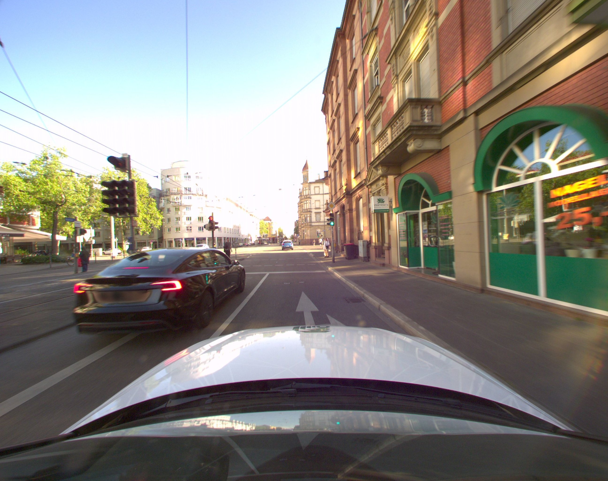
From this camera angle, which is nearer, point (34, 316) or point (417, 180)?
point (34, 316)

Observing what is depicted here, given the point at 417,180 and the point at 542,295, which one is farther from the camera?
the point at 417,180

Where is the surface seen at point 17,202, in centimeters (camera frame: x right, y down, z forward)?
(-2750, -342, 2150)

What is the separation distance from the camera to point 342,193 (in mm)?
18794

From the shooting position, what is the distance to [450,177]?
628 cm

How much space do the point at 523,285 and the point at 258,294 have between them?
6198 millimetres

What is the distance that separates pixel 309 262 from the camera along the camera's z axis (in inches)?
613

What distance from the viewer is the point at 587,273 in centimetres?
357

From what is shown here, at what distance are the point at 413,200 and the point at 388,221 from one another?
6.58 ft

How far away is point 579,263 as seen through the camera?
367 cm

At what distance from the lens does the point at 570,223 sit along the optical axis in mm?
3770

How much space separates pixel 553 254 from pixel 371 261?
8184 millimetres

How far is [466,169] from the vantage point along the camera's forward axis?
225 inches

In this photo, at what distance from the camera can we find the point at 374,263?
470 inches

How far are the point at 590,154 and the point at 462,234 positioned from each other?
9.34ft

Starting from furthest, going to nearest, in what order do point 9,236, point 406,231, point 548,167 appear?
point 9,236 > point 406,231 > point 548,167

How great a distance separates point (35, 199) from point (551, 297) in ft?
118

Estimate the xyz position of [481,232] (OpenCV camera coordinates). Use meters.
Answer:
(4.16, -0.17, 5.47)

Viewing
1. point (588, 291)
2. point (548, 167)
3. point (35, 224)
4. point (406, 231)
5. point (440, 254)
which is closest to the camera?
point (588, 291)

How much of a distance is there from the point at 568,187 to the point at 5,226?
41905 mm

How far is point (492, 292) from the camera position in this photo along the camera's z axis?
5.12 m

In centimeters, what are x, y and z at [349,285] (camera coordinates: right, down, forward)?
(137, 153, 753)
